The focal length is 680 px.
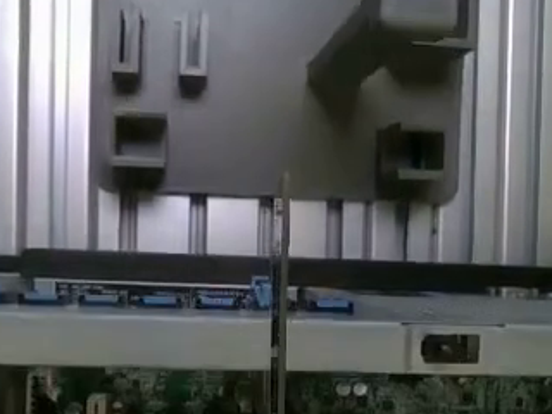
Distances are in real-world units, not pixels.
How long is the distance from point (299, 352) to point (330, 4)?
0.783 feet

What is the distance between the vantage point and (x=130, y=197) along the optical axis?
1.244ft

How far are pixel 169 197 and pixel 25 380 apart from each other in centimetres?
12.6

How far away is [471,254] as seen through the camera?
0.410m

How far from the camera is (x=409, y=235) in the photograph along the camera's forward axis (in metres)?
0.404

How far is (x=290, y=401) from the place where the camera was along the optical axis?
0.368m

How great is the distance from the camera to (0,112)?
0.368 m

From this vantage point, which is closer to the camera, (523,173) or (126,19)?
(126,19)

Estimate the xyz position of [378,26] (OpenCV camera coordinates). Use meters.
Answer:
(0.038, -0.067, 0.262)

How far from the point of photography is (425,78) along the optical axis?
1.315 ft

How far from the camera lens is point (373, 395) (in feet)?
1.231

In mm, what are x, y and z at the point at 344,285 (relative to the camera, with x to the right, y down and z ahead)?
(37, 44, 379)

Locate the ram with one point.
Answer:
(278, 323)

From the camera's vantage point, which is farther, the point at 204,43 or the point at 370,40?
the point at 204,43

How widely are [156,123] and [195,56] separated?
0.143ft

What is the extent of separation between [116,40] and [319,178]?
0.134m

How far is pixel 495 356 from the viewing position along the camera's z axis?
9.03 inches

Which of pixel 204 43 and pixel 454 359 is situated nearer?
pixel 454 359
